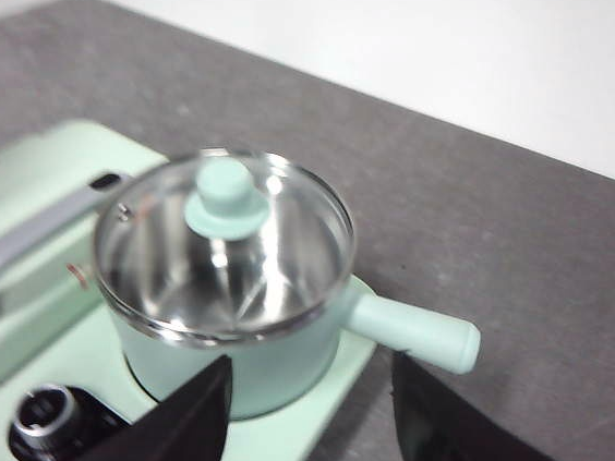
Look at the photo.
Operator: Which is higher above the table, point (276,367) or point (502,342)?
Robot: Point (276,367).
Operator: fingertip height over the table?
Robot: 246 mm.
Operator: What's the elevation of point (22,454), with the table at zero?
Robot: 60 mm.
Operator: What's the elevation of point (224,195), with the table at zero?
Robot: 180 mm.
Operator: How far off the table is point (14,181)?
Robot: 87 mm.
